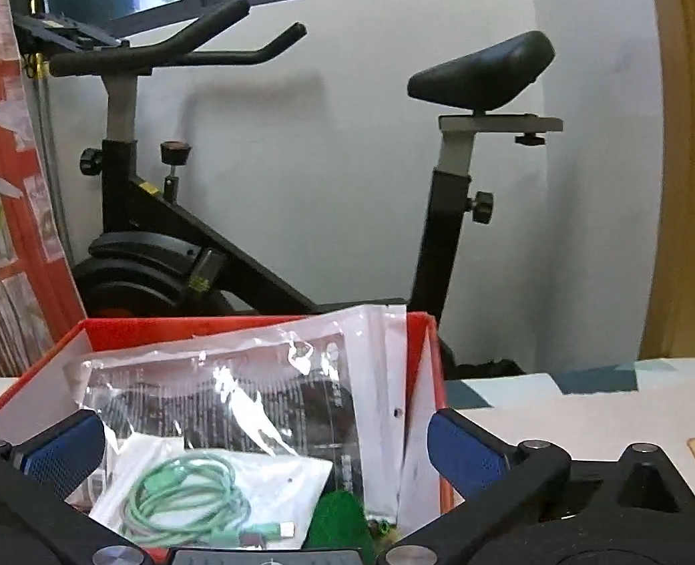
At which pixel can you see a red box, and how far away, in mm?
[128, 324], 395 mm

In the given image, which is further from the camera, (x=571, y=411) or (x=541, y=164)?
(x=541, y=164)

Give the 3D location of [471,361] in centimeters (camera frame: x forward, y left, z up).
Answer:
(121.3, -31.2, -19.4)

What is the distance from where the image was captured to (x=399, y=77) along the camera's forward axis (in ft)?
3.206

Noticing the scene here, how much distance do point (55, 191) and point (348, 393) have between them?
3.489 feet

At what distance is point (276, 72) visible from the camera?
3.267ft

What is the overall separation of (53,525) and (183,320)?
341 mm

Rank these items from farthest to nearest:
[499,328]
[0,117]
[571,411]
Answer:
[499,328] → [0,117] → [571,411]

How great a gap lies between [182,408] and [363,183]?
31.31 inches

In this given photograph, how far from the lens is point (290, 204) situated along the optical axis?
1103mm

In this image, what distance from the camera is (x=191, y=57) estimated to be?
92.1cm

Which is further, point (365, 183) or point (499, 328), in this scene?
point (499, 328)

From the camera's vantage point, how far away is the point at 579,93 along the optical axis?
74.4 cm

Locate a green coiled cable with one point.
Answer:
(208, 495)

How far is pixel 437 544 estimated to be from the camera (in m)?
0.065

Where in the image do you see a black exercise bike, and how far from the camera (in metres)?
(181, 256), 0.850 metres

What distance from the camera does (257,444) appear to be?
1.104 feet

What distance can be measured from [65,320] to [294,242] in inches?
21.75

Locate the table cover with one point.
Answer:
[622, 429]

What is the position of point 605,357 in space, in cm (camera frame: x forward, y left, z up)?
(71.1, -41.4, -11.4)

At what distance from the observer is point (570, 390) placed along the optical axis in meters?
0.461
